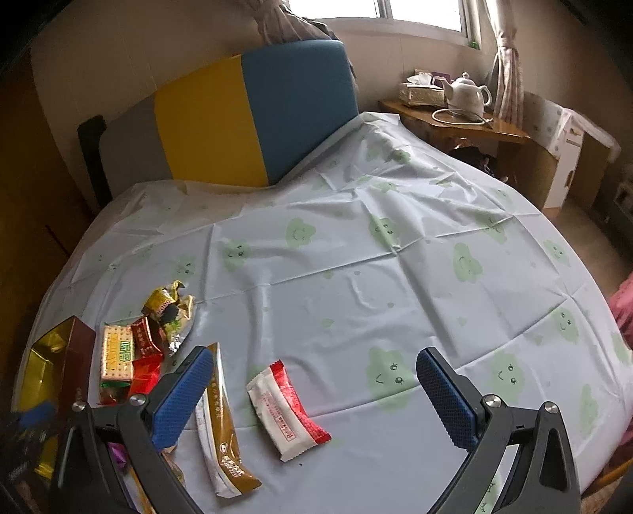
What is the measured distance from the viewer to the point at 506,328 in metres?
0.206

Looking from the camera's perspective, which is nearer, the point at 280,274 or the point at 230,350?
the point at 230,350

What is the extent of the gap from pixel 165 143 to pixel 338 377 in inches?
38.81

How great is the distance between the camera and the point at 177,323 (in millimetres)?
251

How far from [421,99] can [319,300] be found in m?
0.970

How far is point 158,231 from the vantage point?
568mm

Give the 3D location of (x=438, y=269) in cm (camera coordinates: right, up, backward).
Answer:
(15.3, 0.8, -27.2)

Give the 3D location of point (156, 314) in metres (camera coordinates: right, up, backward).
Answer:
(-0.206, -0.051, -0.264)

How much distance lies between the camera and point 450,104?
0.666 m

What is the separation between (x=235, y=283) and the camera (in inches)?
12.30

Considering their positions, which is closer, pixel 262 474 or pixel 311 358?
pixel 262 474

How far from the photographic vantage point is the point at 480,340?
20.6 centimetres

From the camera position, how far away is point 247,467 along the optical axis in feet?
0.536

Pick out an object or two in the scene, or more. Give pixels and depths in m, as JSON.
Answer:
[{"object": "white-and-red packet", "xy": [288, 407], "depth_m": 0.186}, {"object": "white teapot", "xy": [467, 94], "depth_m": 0.572}, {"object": "brown stick packet", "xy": [222, 426], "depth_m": 0.179}]

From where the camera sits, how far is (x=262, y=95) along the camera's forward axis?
65.6cm

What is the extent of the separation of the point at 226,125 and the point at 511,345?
0.959 meters

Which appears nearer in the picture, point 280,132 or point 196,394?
point 196,394

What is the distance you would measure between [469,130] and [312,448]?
2.942ft
